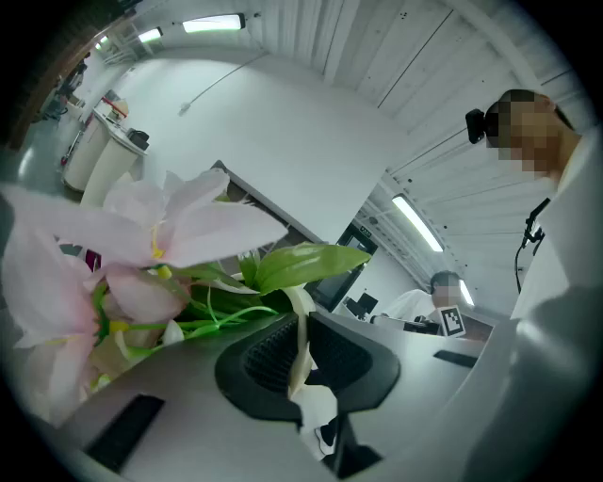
Point (420, 197) is at a depth of 68.7 inches.
From the viewpoint of this photo, point (347, 222) is 40.4 inches away.
The camera's distance to point (353, 283) is greater than its distance to point (276, 320) by 144.9 inches.
Point (298, 216) is at a depth of 38.5 inches.
